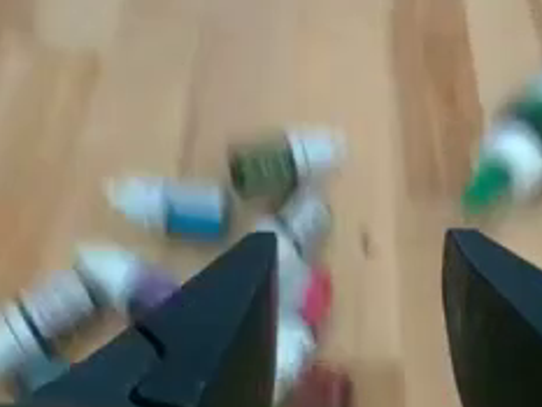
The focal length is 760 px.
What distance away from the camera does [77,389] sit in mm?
64

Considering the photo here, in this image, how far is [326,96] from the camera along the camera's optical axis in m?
0.34

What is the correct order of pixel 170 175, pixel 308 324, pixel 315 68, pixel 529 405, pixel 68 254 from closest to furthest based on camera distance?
pixel 529 405 < pixel 308 324 < pixel 68 254 < pixel 170 175 < pixel 315 68

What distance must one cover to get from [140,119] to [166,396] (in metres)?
0.28

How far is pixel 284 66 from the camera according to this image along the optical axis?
35.4 centimetres

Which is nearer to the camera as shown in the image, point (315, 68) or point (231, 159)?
point (231, 159)

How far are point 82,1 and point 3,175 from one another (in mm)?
111

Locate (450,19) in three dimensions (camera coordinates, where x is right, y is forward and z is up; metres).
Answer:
(0.092, 0.379, 0.095)

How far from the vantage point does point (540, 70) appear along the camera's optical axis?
1.182ft

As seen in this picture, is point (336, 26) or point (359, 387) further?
point (336, 26)

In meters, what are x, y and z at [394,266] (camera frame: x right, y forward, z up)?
(0.048, 0.294, -0.024)

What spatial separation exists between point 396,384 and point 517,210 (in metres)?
0.10

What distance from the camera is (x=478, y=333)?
0.09 meters

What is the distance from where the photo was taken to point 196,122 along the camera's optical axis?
1.088 feet

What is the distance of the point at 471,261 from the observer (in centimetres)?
9.3

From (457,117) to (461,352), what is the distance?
0.26 meters

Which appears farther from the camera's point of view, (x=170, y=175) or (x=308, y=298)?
(x=170, y=175)

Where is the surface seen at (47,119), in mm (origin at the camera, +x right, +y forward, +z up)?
(-97, 329, 37)

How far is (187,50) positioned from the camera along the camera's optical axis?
358 millimetres

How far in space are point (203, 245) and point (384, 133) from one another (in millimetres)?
98

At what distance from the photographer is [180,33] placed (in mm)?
364

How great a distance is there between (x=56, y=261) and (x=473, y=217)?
0.543 ft

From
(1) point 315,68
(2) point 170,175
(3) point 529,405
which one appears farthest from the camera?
(1) point 315,68
